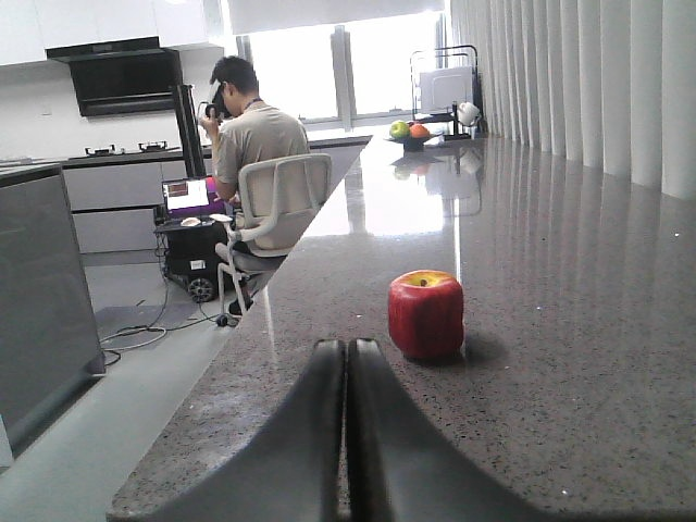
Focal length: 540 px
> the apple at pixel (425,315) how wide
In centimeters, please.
6.0 centimetres
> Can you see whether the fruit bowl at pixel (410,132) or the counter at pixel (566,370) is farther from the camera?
the fruit bowl
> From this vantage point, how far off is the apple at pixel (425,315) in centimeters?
42.0 centimetres
